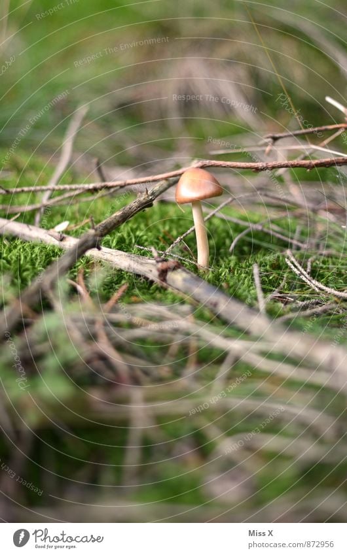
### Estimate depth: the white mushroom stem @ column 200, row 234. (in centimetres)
44.0 cm.

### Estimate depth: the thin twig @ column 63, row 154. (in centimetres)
62.0 cm.

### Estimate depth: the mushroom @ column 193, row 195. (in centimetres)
42.6 cm.

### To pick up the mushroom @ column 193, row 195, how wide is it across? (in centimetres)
2.7 cm.

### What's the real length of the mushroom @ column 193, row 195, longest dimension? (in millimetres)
57 mm.

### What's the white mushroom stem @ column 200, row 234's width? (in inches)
0.3 in.

